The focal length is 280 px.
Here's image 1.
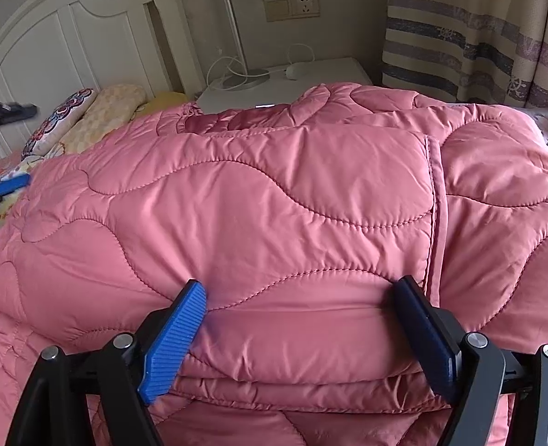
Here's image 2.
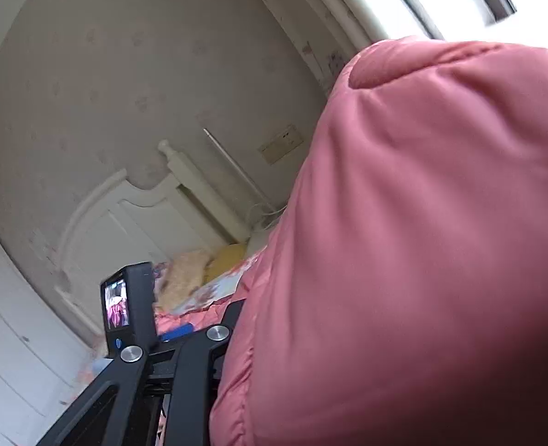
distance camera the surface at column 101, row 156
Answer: 123.5 cm
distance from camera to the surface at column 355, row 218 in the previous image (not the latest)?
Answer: 11.1 cm
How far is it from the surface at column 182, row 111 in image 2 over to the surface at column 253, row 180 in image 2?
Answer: 44.9 cm
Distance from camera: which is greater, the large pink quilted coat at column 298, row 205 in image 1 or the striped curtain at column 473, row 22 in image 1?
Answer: the striped curtain
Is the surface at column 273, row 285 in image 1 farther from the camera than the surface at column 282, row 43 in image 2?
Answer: no
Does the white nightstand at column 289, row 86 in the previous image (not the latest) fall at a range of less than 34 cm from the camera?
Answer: no
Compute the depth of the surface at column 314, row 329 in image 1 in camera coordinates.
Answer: 9.5 cm
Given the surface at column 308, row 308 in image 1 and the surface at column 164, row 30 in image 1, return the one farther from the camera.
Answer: the surface at column 164, row 30 in image 1
